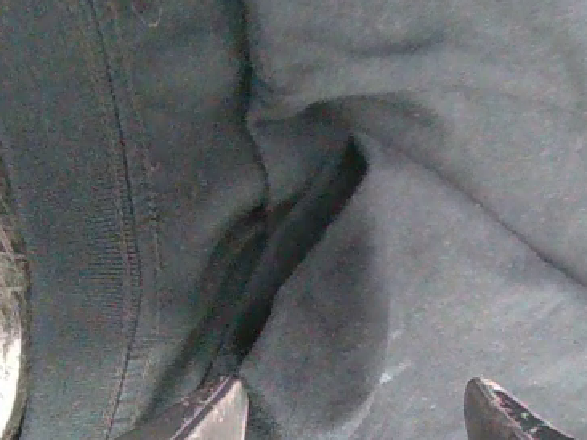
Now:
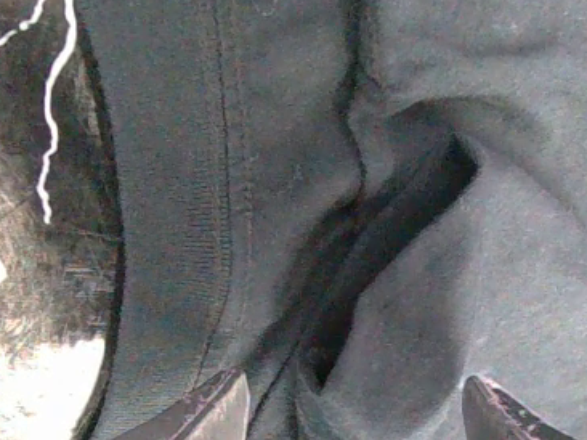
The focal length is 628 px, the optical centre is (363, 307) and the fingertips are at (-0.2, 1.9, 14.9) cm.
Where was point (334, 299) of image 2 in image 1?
[251, 300]
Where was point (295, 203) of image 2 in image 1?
[201, 208]
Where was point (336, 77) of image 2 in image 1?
[230, 84]
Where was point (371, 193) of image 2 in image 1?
[276, 195]
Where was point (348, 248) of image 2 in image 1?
[260, 249]
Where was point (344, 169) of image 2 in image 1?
[246, 173]
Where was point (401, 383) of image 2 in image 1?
[321, 378]
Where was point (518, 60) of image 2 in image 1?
[407, 57]
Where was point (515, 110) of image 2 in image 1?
[412, 105]
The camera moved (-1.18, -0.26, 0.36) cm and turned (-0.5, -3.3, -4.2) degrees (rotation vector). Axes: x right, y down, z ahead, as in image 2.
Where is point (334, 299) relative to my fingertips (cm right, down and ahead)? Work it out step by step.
In image 1: (251, 300)
Lens distortion: small
Corrected for the turn = (251, 300) rotated by (0.5, 3.3, 4.2) degrees = (289, 288)
Disparity in x = 289 - 334 = -45 px
Pixels from centre = 289 - 363 = -74 px
Depth = (focal length * move right - pixels from centre * move ahead) / disparity = (628 * (-1.18) - (-74) * 0.36) / (-45) = (-741.04 - (-26.64)) / (-45) = -714.4 / (-45) = 15.9 cm
Right of the camera = (x - centre x) * depth / focal length = (334 - 363) * 15.9 / 628 = -0.7 cm
Down from the camera = (y - centre y) * depth / focal length = (299 - 307) * 15.9 / 628 = -0.2 cm
Offset = (right, down, depth) - fingertips = (-0.7, -0.2, 15.9) - (-0.2, 1.9, 14.9) = (-0.5, -2.1, 1.0) cm
Between the fingers? no
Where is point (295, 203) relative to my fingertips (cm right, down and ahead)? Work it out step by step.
In image 1: (201, 208)
Lens distortion: small
Corrected for the turn = (201, 208) rotated by (0.5, 3.3, 4.2) degrees = (247, 194)
Disparity in x = 247 - 295 = -48 px
Pixels from centre = 247 - 363 = -116 px
Depth = (focal length * move right - pixels from centre * move ahead) / disparity = (628 * (-1.18) - (-116) * 0.36) / (-48) = (-741.04 - (-41.76)) / (-48) = -699.28 / (-48) = 14.6 cm
Right of the camera = (x - centre x) * depth / focal length = (295 - 363) * 14.6 / 628 = -1.6 cm
Down from the camera = (y - centre y) * depth / focal length = (203 - 307) * 14.6 / 628 = -2.4 cm
Offset = (right, down, depth) - fingertips = (-1.6, -2.4, 14.6) - (-0.2, 1.9, 14.9) = (-1.4, -4.3, -0.3) cm
Between the fingers? no
